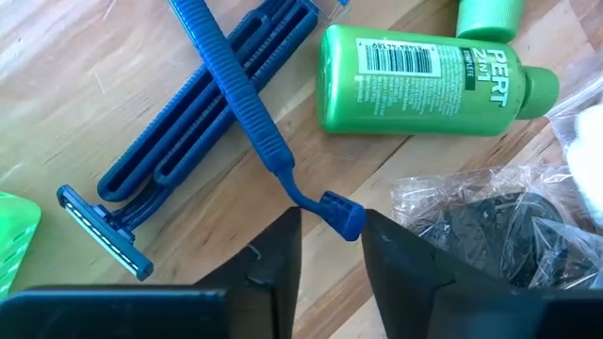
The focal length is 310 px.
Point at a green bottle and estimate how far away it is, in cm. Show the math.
Pixel: (415, 79)
Opposite edges: (436, 133), (438, 36)
Size in the image = √((438 − 436)² + (133 − 36)²) = 97 px
Real size ≈ 3.5 cm
Distance = focal length × real size ÷ size in the image = 310 × 3.5 ÷ 97 = 11.2 cm
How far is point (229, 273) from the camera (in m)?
0.062
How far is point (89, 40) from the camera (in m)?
0.103
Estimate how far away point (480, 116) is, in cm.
11.4
